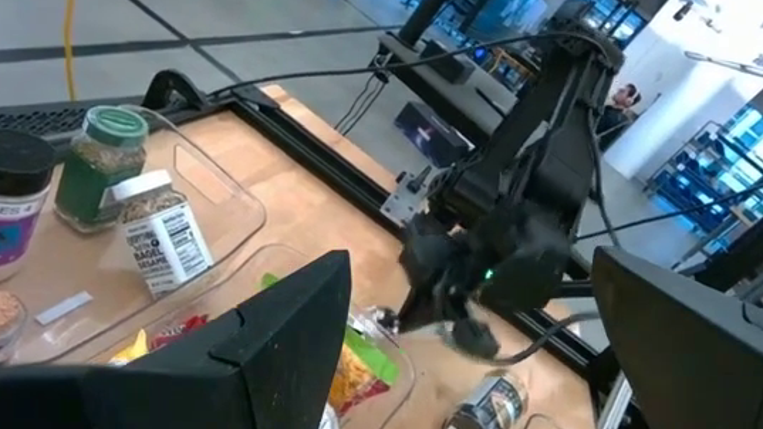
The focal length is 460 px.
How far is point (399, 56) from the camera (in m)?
1.074
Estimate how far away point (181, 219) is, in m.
0.392
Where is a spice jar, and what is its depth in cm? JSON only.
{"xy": [104, 161], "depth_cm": 36.9}
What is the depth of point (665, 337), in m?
0.078
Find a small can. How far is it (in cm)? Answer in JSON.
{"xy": [489, 412], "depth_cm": 46.3}
